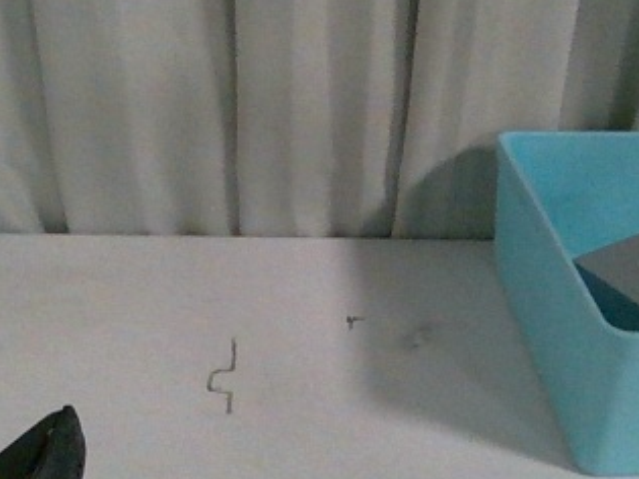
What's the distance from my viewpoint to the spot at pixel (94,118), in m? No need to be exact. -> 0.58 meters
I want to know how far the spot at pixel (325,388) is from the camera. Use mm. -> 492 millimeters
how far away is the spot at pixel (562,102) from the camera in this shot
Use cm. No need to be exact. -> 58 centimeters
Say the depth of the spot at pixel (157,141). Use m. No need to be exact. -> 0.59 meters
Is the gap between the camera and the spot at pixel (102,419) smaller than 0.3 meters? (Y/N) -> N
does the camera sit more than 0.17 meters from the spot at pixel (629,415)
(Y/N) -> Y
